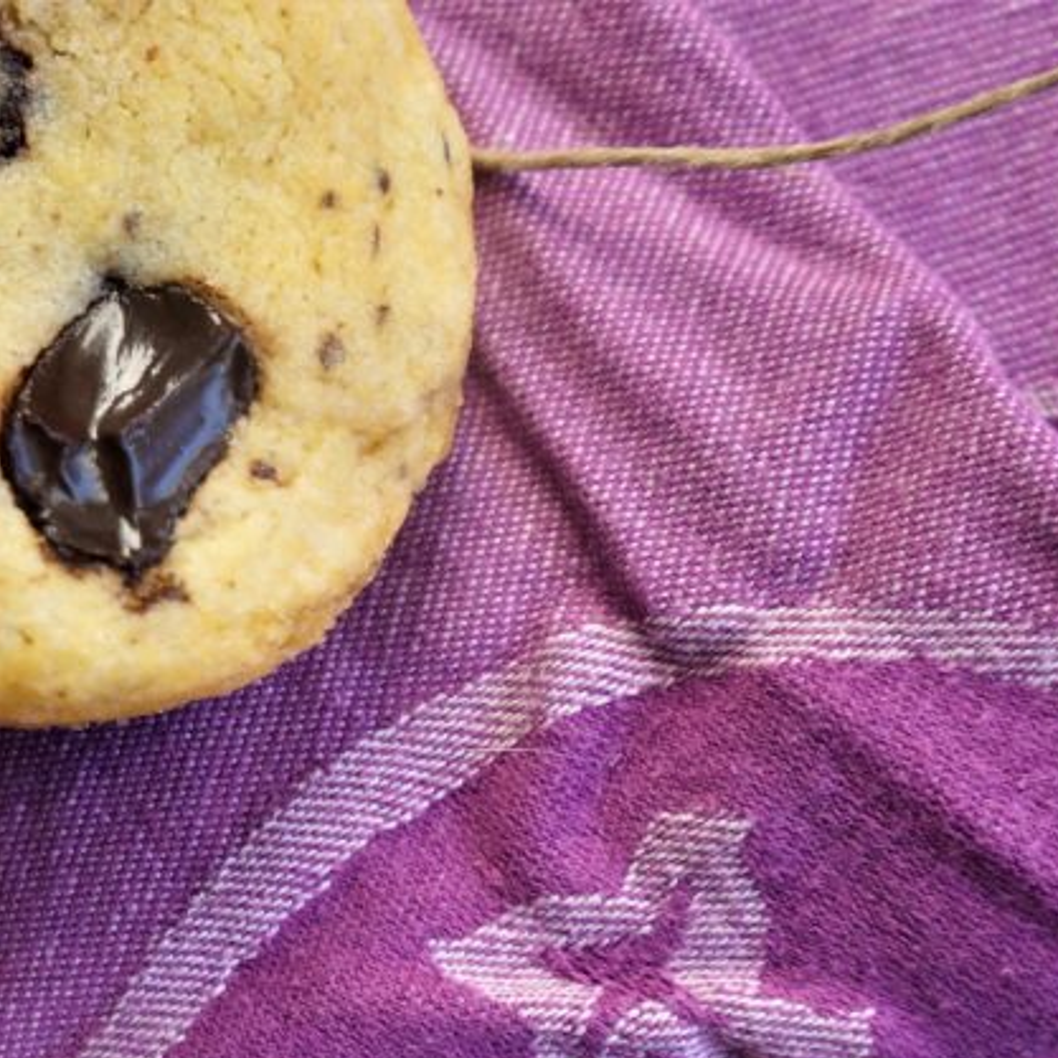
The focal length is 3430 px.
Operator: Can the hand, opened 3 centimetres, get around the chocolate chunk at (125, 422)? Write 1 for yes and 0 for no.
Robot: 1
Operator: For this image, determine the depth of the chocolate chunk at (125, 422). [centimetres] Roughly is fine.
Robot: The depth is 22 centimetres.
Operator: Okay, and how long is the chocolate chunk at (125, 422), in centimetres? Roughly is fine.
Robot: About 2 centimetres.
